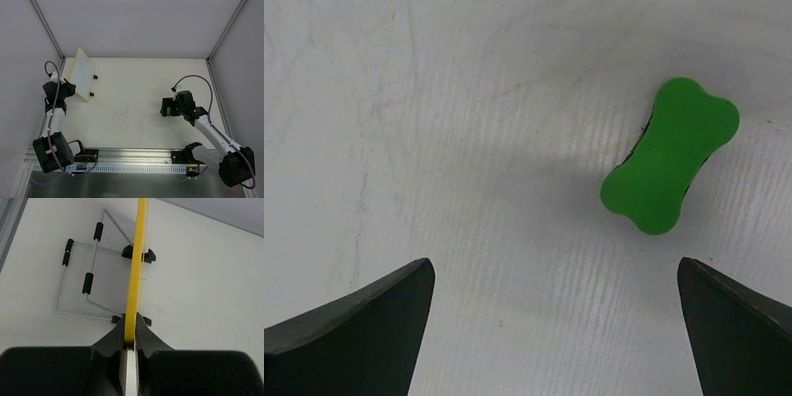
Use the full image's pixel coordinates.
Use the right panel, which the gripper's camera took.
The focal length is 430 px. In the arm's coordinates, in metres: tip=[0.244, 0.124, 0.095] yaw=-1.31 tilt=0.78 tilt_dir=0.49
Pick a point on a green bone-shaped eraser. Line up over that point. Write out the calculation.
Green bone-shaped eraser: pixel (670, 155)
Spot straight below the gripper: (591, 230)
Offset right in the image ≈ 0.041 m
Offset up in the image ≈ 0.040 m
Image right, in the arm's axes = (cos(yaw), sin(yaw)) = (cos(-1.31), sin(-1.31)) = (0.258, -0.966)
Image up, in the arm's axes = (-sin(yaw), cos(yaw)) = (0.966, 0.258)
Move = offset right * image right + offset up * image up = 0.041 * (0.258, -0.966) + 0.040 * (0.966, 0.258) = (0.049, -0.029) m
Goal = tip + move = (0.244, 0.124) + (0.049, -0.029) = (0.293, 0.095) m
Length of the move = sqrt(0.049^2 + (-0.029)^2) = 0.057 m
Lined up before moving (within 0.02 m)? 0.057 >= 0.02, so no
